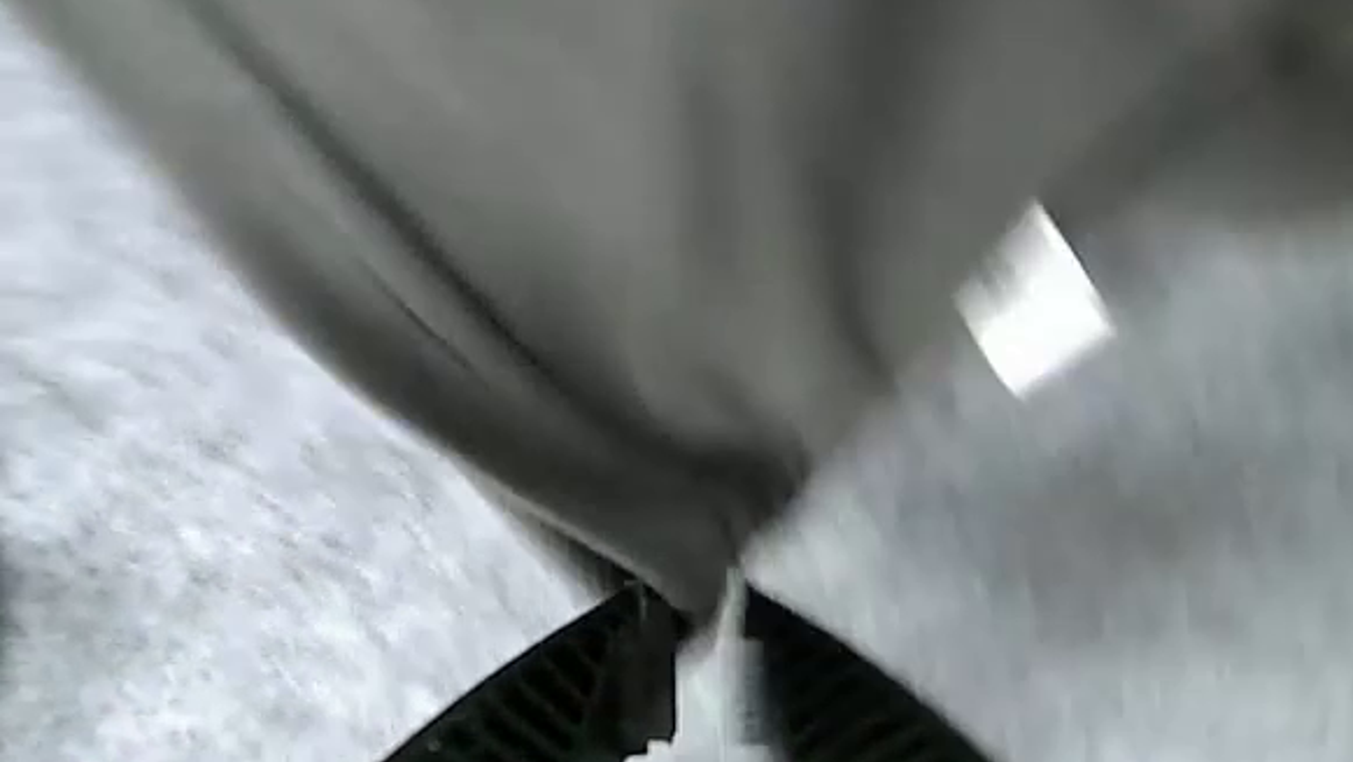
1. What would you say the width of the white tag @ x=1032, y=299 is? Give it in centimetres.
1.9 centimetres.
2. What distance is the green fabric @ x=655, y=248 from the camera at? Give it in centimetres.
15.4 centimetres.
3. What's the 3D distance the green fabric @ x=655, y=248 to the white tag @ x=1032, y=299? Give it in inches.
2.3 inches.
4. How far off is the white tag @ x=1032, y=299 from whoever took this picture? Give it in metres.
0.160 metres.
